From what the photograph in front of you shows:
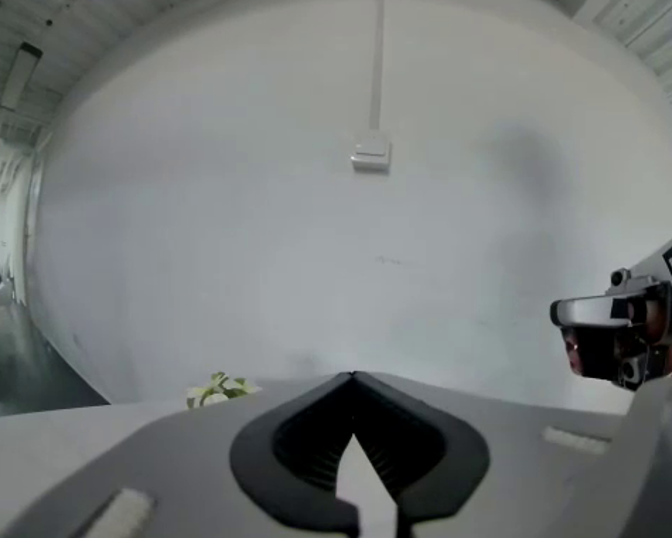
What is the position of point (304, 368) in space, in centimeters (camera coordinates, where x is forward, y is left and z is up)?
(56.0, 8.9, -27.6)

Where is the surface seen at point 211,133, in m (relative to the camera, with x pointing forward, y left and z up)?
(0.570, 0.401, 0.425)

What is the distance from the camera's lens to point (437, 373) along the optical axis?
497 millimetres

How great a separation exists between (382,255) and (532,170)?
495 mm

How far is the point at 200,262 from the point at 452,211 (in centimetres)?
71.8

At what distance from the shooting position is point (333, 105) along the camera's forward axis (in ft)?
1.647

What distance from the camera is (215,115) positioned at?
564 millimetres

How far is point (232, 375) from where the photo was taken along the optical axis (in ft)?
1.987

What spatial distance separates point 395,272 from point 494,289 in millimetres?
267

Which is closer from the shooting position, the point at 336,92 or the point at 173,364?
the point at 336,92

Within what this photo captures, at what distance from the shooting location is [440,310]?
48.9 cm

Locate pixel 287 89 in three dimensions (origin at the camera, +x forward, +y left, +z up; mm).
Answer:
(520, 152, 526)

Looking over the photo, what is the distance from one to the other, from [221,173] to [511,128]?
0.845 metres

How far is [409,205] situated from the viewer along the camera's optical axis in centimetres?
48.8

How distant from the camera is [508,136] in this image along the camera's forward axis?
16.68 inches

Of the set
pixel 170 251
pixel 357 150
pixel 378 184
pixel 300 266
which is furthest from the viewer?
pixel 170 251

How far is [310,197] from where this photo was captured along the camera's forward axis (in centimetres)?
52.9

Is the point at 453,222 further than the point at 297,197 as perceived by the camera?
No

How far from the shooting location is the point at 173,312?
634 mm

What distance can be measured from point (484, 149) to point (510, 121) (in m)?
0.146

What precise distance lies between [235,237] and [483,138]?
72.8cm

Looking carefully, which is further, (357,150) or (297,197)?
(297,197)

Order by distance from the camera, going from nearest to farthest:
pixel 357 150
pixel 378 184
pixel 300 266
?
pixel 357 150 → pixel 378 184 → pixel 300 266
